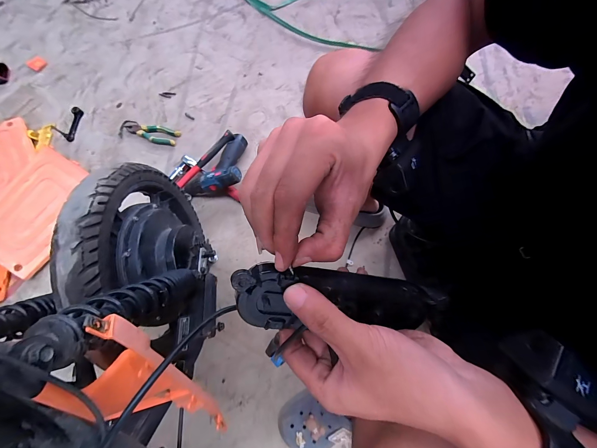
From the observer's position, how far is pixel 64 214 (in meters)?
0.342

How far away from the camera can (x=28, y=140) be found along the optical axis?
852 mm

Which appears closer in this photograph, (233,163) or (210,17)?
(233,163)

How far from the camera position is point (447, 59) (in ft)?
0.803

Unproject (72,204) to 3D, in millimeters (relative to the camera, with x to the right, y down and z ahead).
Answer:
(-306, -26, 350)

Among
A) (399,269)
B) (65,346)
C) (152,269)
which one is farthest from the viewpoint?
(399,269)

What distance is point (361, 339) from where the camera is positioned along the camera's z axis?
15.5cm

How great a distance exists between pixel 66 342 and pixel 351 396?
215 millimetres

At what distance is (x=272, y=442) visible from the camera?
0.578 m

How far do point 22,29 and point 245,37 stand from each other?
3.028 ft

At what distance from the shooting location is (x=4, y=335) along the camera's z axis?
1.067 ft

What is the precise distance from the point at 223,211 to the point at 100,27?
974 mm

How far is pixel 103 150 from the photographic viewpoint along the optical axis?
844 millimetres

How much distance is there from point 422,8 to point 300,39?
82.9 cm

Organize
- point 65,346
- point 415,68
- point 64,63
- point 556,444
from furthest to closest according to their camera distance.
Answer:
point 64,63
point 415,68
point 65,346
point 556,444

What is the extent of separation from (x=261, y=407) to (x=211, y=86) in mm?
969

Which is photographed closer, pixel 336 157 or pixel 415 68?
pixel 336 157

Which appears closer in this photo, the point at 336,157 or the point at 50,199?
the point at 336,157

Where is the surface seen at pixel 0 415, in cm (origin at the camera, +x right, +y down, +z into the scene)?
(-17.1, 10.9, 14.8)

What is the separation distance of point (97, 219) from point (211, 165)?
0.446 metres

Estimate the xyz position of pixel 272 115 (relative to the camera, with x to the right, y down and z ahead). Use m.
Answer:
(-0.085, -0.355, 0.844)

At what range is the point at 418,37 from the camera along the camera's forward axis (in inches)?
9.47

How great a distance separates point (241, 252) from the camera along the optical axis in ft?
2.330
